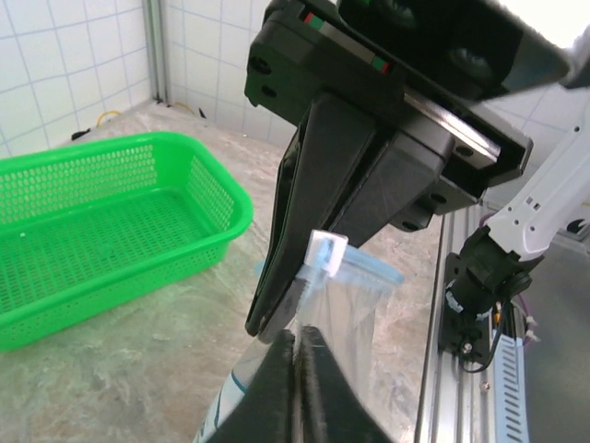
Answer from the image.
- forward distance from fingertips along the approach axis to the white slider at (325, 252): 2.4 centimetres
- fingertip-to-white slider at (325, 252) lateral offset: 0.8 centimetres right
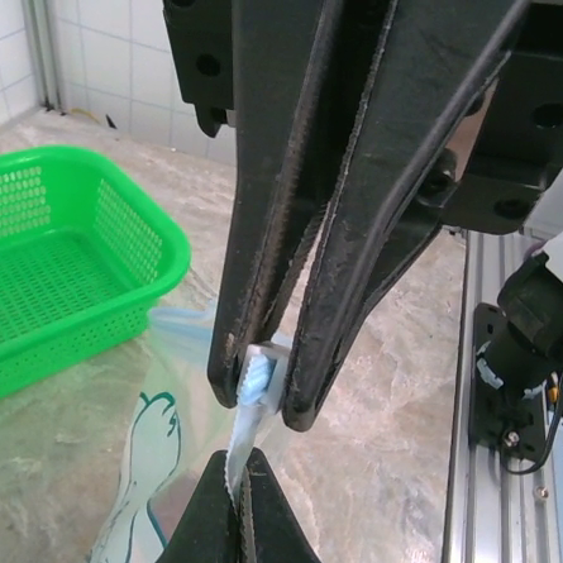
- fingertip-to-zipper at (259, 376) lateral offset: 0.3 centimetres right
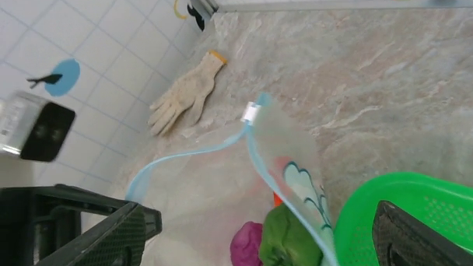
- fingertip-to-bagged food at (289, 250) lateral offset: 3.3 centimetres right
